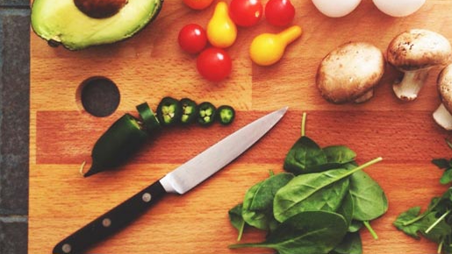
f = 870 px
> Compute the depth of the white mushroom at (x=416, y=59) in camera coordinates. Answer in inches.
About 22.8 inches
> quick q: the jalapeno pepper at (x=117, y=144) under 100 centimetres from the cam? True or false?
True
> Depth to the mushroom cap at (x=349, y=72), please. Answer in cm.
About 58.6 centimetres
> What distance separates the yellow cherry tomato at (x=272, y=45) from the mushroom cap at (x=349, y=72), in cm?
About 6.0 centimetres
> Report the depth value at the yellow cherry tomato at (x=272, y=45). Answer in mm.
About 606 millimetres
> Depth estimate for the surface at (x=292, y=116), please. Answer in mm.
About 623 millimetres
